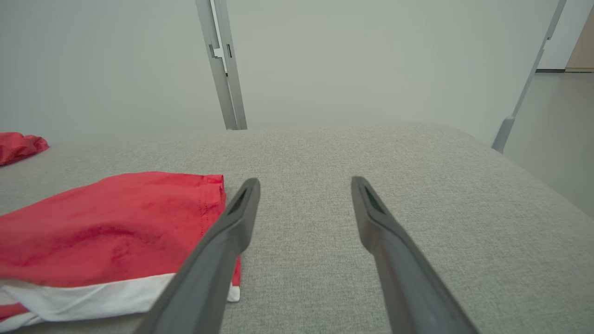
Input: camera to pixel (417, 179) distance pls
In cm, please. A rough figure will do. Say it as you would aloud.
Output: Thirty centimetres
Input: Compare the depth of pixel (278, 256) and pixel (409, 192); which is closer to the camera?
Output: Pixel (278, 256)
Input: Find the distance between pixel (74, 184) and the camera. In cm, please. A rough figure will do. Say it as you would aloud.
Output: Thirty-one centimetres
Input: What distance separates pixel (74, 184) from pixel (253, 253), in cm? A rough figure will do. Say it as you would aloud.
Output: Twenty-nine centimetres
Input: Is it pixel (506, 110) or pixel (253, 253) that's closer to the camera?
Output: Pixel (253, 253)
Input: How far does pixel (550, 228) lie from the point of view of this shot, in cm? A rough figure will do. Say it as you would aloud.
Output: Twenty-two centimetres
